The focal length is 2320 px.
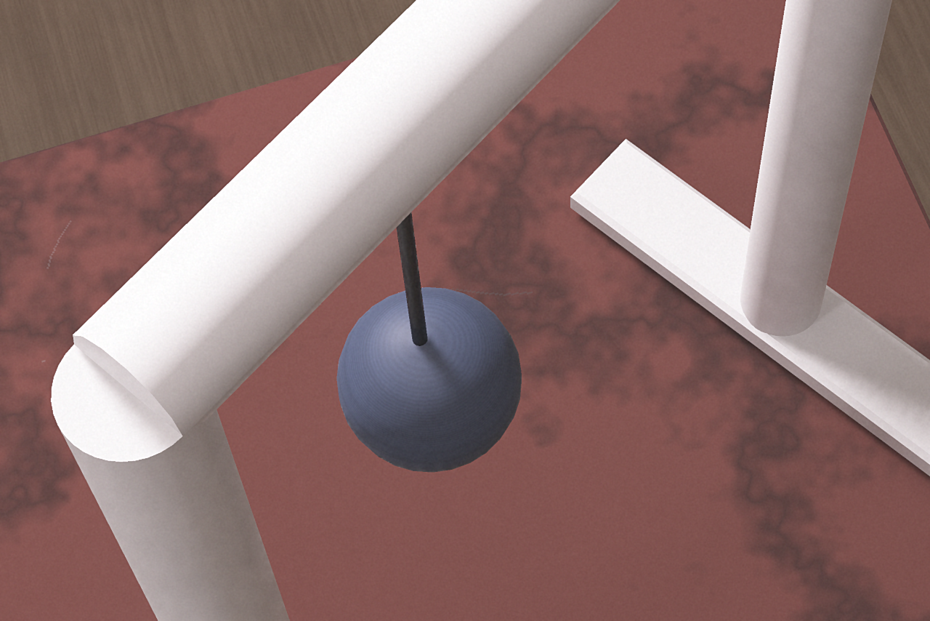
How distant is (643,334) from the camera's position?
0.794m

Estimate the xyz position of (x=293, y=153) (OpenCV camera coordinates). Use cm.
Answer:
(-3.1, -2.8, 41.8)

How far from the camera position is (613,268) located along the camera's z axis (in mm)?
805

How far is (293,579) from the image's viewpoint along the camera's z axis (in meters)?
0.761

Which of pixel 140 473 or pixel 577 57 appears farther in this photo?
pixel 577 57

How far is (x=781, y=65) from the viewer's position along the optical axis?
25.16 inches

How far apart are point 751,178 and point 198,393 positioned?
1.450 feet

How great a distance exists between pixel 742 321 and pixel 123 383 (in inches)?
15.70

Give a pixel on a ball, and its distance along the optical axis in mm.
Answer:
(430, 382), 517 mm

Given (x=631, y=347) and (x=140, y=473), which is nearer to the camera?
(x=140, y=473)

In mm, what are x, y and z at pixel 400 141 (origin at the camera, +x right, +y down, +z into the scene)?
(-12, -31, 420)

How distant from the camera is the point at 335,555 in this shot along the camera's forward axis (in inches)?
30.09

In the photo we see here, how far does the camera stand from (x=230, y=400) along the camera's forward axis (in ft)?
2.591

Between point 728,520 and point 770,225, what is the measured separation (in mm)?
109

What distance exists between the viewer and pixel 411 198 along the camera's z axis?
0.426 metres

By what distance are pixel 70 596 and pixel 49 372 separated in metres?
0.082

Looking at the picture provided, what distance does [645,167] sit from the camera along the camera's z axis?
805mm

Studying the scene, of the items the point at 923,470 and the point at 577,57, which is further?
the point at 577,57
